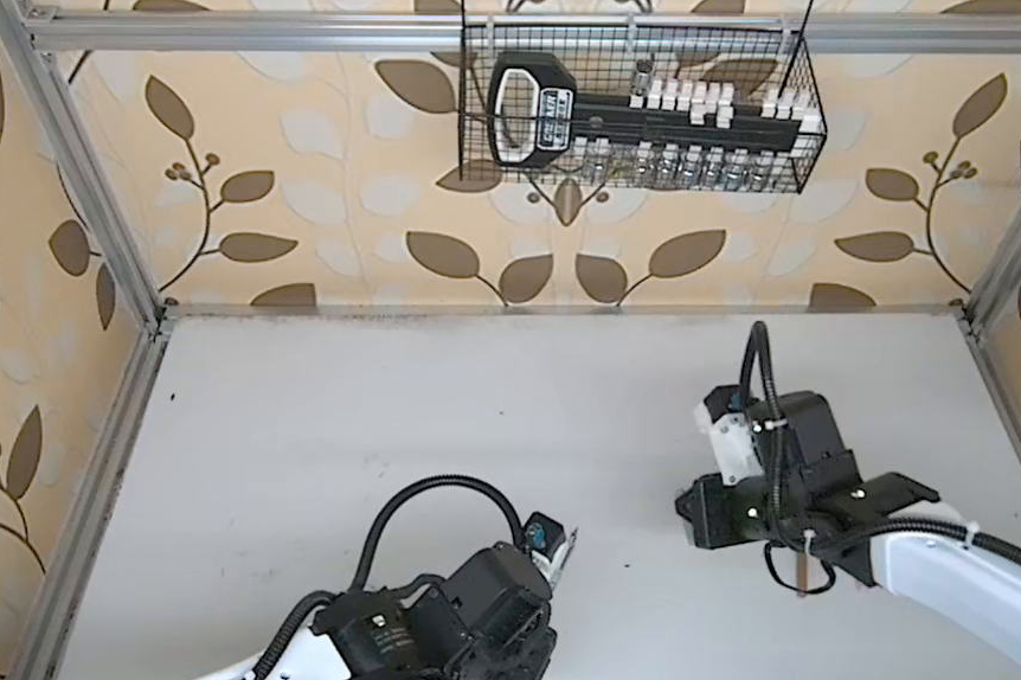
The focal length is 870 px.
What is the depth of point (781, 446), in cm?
70.0
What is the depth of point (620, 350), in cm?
75.4
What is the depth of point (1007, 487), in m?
1.04
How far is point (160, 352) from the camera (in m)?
1.20
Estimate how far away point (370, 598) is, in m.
0.58
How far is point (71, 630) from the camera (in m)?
0.95
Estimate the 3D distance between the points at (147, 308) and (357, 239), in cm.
32.8
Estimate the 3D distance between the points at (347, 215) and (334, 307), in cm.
16.2
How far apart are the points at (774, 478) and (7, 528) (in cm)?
79.9
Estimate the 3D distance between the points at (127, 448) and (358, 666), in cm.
69.3
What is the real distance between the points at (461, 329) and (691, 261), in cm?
32.9
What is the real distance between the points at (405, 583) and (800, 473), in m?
0.32
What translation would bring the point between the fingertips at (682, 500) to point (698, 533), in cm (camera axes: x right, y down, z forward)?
-0.7, 1.7, -10.8
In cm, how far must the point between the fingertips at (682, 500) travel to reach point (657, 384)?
13.3
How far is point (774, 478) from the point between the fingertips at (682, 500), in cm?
19.2
